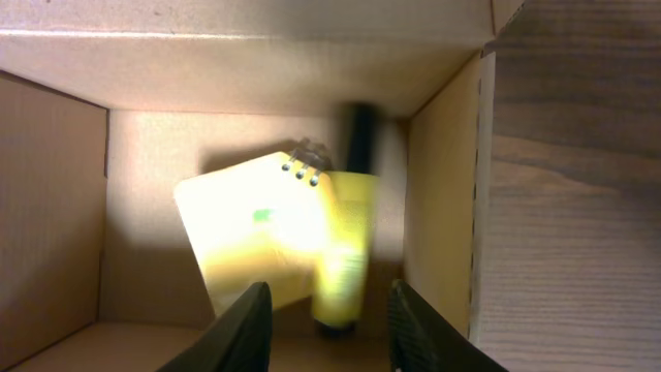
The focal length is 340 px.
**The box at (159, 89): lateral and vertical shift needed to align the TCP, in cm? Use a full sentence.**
Relative to where the gripper currently aims, the box at (159, 89) lies 8.0 centimeters left and 4.6 centimeters up.

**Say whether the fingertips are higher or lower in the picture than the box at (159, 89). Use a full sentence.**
The fingertips are lower in the picture.

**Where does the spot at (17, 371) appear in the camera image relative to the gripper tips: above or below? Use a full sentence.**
The spot at (17, 371) appears below the gripper tips in the camera image.

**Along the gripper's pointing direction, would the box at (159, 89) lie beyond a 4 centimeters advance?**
yes

